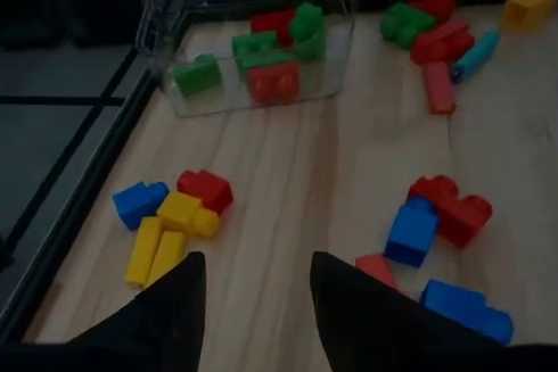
For the red block at pixel 467,212 and the green block at pixel 196,75, which is closer to the gripper's fingertips? -> The red block.
Say right or left: where are the gripper jaws relative to the blue brick at pixel 416,221 in the photo? -> Left.
To reach where the blue brick at pixel 416,221 sits, must the green block at pixel 196,75 move closer to the camera or farther from the camera? -> Closer.
Moving the blue brick at pixel 416,221 toward the green block at pixel 196,75: up or down, as seen in the picture? -> Up.
